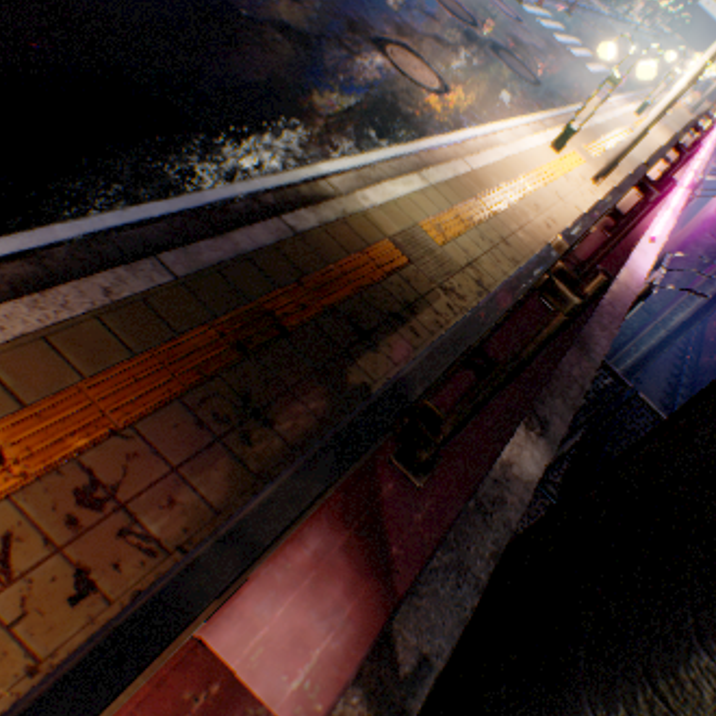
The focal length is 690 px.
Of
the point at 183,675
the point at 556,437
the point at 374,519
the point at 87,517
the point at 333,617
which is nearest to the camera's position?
the point at 183,675

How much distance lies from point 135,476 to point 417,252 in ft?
12.7

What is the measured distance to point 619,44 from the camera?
32670 millimetres

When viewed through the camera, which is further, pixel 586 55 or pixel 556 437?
pixel 586 55

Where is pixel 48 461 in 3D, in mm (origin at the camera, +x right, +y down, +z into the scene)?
(-1411, 469, 3548)

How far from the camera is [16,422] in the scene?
3.59 metres

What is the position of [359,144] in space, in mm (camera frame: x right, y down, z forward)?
(60, -2553, 8201)

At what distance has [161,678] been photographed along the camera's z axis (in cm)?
217

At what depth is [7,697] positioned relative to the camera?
114 inches

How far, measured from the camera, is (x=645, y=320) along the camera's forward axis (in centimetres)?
1629

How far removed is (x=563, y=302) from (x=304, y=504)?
169 cm

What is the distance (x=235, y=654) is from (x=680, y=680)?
2307 mm

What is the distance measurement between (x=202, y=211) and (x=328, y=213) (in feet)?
3.80

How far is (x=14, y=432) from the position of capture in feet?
11.7

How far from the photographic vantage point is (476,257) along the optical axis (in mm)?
7467

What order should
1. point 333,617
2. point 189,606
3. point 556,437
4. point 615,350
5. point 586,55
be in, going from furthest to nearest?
1. point 586,55
2. point 615,350
3. point 556,437
4. point 333,617
5. point 189,606

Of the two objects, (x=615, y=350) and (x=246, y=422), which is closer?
(x=246, y=422)

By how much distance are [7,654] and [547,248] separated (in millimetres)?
2596

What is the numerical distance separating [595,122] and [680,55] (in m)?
51.5

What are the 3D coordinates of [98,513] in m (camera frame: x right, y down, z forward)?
(-1.18, 0.71, 3.52)

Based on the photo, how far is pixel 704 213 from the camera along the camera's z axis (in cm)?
1572

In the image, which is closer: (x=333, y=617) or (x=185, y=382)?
(x=333, y=617)

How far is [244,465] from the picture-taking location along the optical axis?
4.11m
